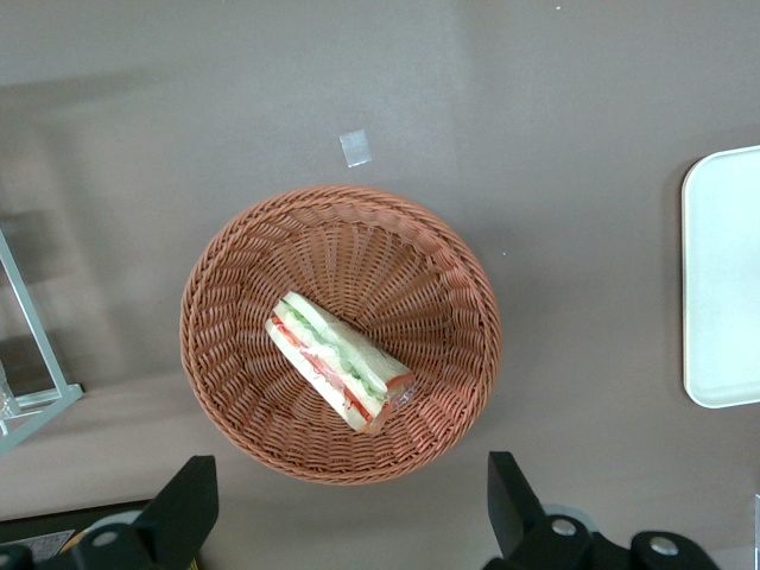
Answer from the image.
Which side of the basket at (227, 358) do I nudge, left or right, so it ends up farther from the middle of the image?
A) left
B) right
Answer: B
To centre the basket at (227, 358) in a zoomed-in view, which direction should the image itself be dragged, right or left?
A) right
B) left
Answer: A
